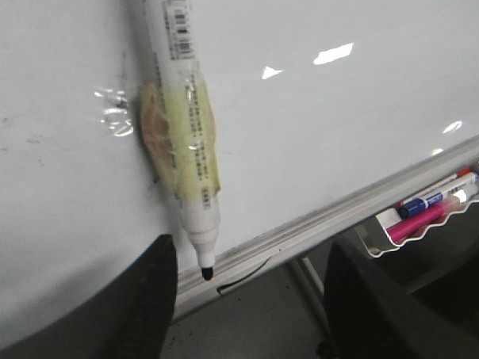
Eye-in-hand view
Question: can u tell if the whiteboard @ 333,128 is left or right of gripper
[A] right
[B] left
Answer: A

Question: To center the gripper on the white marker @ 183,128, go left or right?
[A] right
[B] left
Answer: B

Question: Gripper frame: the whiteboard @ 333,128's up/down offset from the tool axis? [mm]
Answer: 9 millimeters up.

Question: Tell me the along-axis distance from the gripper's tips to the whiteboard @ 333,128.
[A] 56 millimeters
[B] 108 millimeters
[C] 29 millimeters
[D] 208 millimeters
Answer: B

